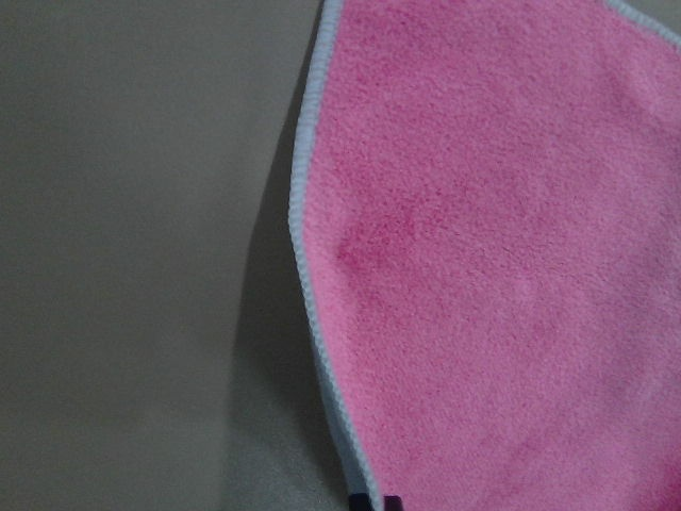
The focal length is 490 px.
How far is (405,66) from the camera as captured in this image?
18.2 cm

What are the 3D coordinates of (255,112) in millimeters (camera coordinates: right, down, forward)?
(-29, -49, 168)

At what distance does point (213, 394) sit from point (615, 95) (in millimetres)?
207

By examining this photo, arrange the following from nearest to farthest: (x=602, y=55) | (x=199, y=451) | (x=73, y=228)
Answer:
1. (x=73, y=228)
2. (x=199, y=451)
3. (x=602, y=55)

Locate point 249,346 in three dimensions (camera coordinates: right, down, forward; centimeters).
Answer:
(-3.3, 3.2, 17.7)

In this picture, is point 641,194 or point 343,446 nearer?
point 343,446

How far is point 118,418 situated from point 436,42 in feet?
0.576

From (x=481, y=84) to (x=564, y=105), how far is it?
0.134 ft

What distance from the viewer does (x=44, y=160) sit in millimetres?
150

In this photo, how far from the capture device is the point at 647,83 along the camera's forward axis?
219 mm

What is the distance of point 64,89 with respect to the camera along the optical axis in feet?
0.490

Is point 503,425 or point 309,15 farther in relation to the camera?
point 503,425

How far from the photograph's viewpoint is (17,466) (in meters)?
0.158

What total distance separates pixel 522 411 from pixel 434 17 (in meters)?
0.166

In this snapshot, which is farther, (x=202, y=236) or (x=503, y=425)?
(x=503, y=425)

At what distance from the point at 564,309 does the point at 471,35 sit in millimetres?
121

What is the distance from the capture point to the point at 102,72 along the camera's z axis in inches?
5.99

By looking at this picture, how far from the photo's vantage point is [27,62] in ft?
0.477

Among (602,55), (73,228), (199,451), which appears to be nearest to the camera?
(73,228)

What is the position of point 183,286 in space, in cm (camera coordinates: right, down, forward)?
(-5.3, 1.0, 16.8)

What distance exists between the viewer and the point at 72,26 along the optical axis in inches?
5.82

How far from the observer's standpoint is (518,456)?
0.219m

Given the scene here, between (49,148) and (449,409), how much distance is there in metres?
0.173
